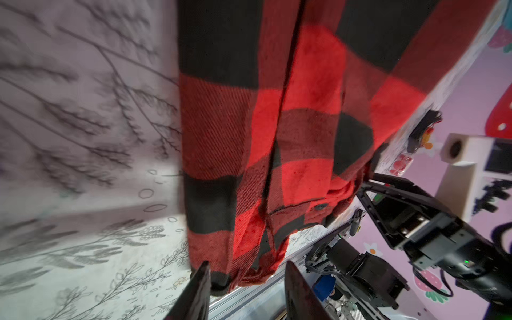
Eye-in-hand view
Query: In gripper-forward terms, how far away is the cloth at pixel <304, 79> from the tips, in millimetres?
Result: 27 millimetres.
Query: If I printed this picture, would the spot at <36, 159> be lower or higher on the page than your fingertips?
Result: Higher.
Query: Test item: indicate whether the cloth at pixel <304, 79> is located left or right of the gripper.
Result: Right.
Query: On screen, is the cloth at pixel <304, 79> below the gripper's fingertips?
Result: No.
